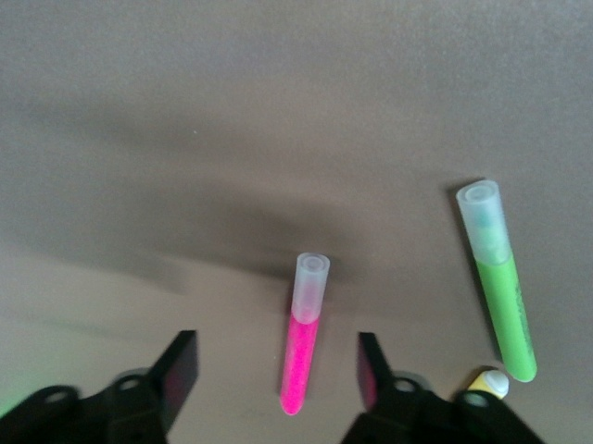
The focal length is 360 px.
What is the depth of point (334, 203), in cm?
15.4
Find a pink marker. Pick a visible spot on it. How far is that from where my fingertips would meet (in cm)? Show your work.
Where the fingertips would meet: at (276, 361), depth ≈ 16.4 cm
Pink marker: at (311, 265), depth ≈ 16.8 cm
Forward = object depth - fingertip depth = 16.8 - 16.4 = 0.4 cm
Right of the fingertips ≈ 1.6 cm
Down from the fingertips ≈ -4.4 cm
Straight-line distance = √(forward² + right² + down²) = √(0.4² + 1.6² + (-4.4)²) = 4.7 cm
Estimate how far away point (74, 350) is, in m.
0.234
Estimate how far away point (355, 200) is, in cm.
15.3
